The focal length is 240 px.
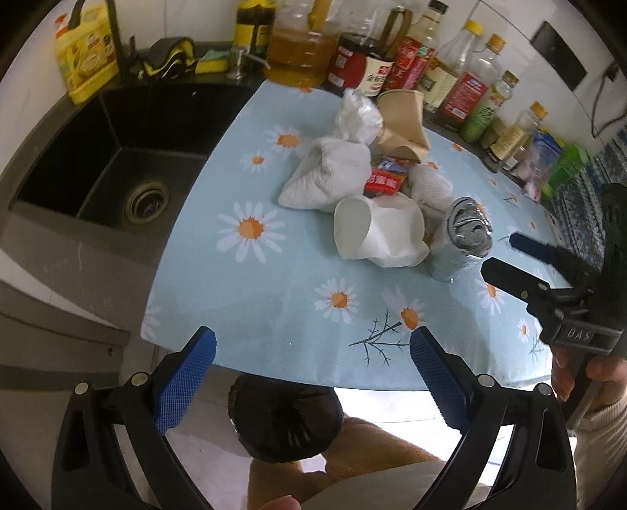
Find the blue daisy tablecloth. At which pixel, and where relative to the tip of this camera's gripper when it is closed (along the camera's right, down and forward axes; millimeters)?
[255,298], offset (-49, -5, 65)

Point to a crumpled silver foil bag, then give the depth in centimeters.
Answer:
(462, 239), 17.5 centimeters

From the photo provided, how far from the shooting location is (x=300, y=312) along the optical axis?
0.655 ft

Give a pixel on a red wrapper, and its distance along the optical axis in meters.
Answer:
[383, 183], 0.234 meters

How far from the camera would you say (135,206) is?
1.314 ft

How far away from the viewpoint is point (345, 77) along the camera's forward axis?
1.015 ft

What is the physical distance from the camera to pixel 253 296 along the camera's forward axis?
19.6 centimetres

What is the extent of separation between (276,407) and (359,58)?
785mm

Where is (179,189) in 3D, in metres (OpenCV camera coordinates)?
(-0.284, -0.152, 0.433)

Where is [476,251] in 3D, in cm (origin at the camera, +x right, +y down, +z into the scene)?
(13.8, -0.9, 17.3)

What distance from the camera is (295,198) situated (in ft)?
0.721

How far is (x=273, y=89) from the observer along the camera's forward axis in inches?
12.55

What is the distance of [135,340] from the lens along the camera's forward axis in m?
0.822

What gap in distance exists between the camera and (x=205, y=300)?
185 mm

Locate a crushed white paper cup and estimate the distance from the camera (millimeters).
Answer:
(376, 232), 180 millimeters

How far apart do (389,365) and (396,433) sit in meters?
1.122

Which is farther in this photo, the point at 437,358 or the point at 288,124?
the point at 288,124

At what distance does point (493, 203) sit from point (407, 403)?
1.064 meters

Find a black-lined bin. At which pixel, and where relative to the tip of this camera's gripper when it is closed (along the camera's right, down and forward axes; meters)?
(284, 420), offset (-0.080, 0.381, 0.406)

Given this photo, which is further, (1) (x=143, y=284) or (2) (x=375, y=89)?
(2) (x=375, y=89)

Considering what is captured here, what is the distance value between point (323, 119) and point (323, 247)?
209mm

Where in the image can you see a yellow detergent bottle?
(86, 59)

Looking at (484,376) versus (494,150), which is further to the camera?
(494,150)
